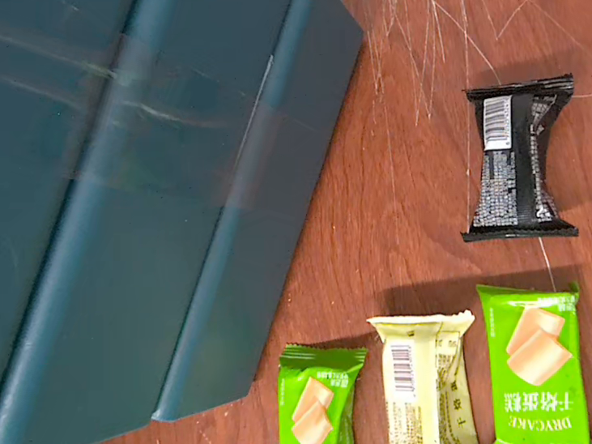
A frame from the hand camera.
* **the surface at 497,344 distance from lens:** 23.9 centimetres
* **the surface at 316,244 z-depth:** 31.2 centimetres
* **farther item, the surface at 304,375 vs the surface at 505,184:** the surface at 304,375
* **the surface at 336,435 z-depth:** 26.3 centimetres
